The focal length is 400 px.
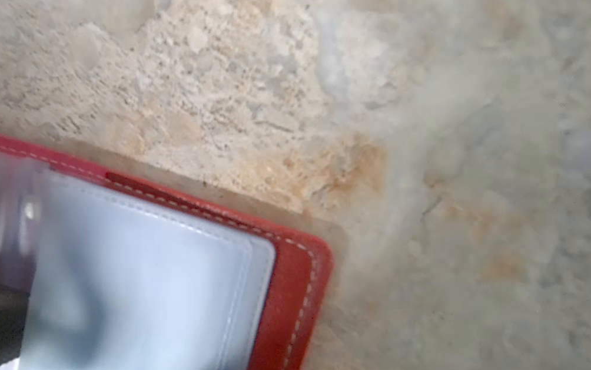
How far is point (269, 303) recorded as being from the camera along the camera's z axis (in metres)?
0.097

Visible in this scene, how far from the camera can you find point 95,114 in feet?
0.316

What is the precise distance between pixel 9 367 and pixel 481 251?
127 millimetres

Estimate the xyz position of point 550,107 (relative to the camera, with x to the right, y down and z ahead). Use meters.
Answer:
(0.047, -0.014, 0.091)

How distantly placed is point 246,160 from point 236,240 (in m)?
0.018

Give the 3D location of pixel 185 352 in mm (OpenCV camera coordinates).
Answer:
(-28, 40, 97)

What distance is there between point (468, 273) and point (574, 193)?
23mm

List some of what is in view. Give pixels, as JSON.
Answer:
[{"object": "clear sleeve", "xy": [143, 300]}]

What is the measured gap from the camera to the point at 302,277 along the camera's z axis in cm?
9.7

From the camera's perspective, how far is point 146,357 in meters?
0.098

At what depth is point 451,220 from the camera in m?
0.094

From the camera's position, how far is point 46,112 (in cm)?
9.7

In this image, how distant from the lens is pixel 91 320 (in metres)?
0.097

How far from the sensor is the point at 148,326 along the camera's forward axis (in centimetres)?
9.7

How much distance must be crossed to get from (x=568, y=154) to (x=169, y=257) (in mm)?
86
